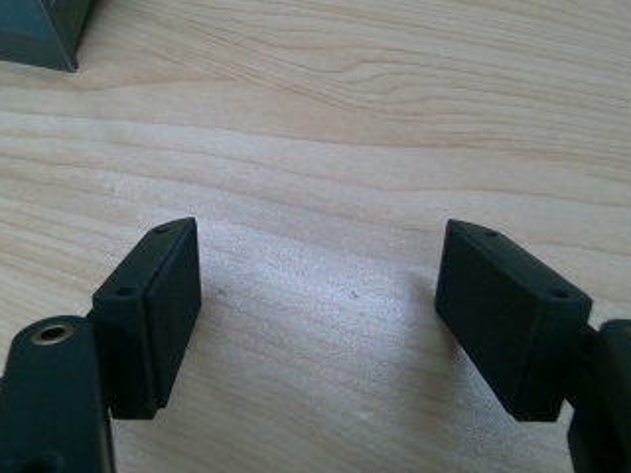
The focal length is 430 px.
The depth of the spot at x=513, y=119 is 6 inches.
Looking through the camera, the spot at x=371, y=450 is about 4 inches away.
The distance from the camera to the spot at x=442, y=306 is 4 inches.
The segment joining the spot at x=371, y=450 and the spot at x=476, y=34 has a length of 6 inches.
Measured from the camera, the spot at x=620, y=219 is 5 inches away.
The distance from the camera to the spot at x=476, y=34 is 6 inches.
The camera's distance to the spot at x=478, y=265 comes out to 3 inches.
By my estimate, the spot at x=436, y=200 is 5 inches from the camera.
